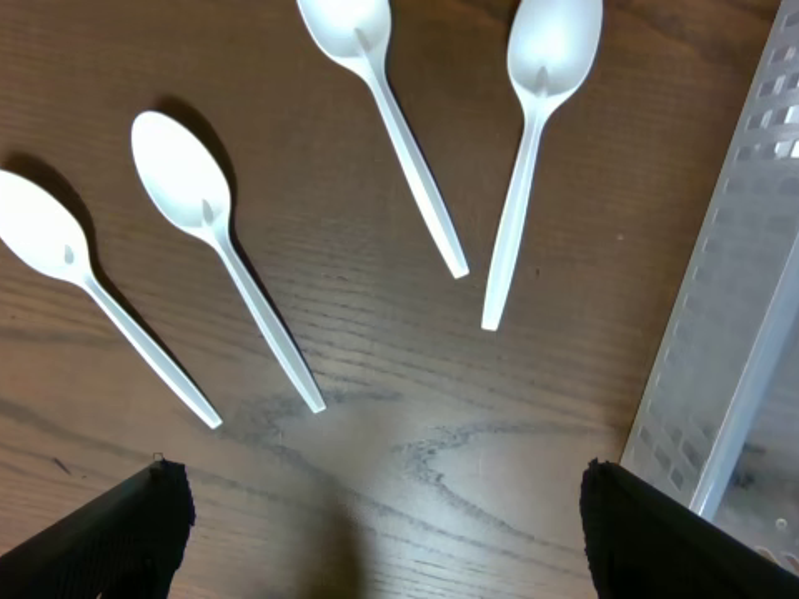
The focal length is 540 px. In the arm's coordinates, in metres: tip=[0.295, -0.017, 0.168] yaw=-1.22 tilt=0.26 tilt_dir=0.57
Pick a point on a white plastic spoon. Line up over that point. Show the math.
White plastic spoon: at (35, 225)
Where the gripper would land: (397, 295)
Error right in the picture ≈ -0.180 m
Error up in the picture ≈ 0.033 m
Picture right, in the arm's axes = (cos(yaw), sin(yaw)) = (cos(-1.22), sin(-1.22)) = (0.344, -0.939)
Picture up, in the arm's axes = (-sin(yaw), cos(yaw)) = (0.939, 0.344)
Move = error right × picture right + error up × picture up = -0.180 × (0.344, -0.939) + 0.033 × (0.939, 0.344) = (-0.031, 0.180) m
Target = tip + move = (0.295, -0.017) + (-0.031, 0.180) = (0.264, 0.163) m
Distance to move = √((-0.031)² + 0.180²) = 0.183 m
Lined up already (within 0.02 m)? 0.183 ≥ 0.02, so no
